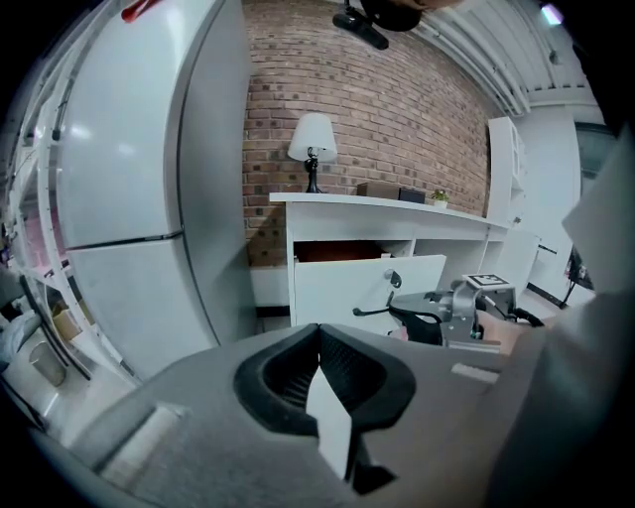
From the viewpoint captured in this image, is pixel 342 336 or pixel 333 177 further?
pixel 333 177

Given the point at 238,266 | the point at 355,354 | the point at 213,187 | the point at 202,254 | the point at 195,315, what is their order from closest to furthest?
the point at 355,354
the point at 195,315
the point at 202,254
the point at 213,187
the point at 238,266

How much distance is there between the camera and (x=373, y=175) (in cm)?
81.7

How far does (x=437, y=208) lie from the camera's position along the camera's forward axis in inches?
10.68

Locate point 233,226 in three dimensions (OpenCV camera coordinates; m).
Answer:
(-0.343, -0.109, 0.550)

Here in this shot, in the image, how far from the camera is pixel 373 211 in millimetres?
298

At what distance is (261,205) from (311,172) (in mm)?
320

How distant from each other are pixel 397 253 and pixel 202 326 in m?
0.53

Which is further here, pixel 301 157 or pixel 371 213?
pixel 301 157

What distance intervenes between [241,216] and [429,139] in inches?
53.44

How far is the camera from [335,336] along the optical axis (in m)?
0.08

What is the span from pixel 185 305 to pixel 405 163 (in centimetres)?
124.1

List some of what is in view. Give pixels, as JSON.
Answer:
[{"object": "red brick wall", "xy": [397, 119]}, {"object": "white-shaded lamp", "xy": [312, 149]}, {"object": "tall white refrigerator", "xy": [129, 169]}]

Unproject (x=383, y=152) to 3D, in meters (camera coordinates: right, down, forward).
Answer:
(0.392, -0.624, 0.779)

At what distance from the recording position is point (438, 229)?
14.45 inches

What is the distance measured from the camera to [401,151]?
79.5cm

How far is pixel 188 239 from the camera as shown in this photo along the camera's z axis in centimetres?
24.5

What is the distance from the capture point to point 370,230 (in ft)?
1.04
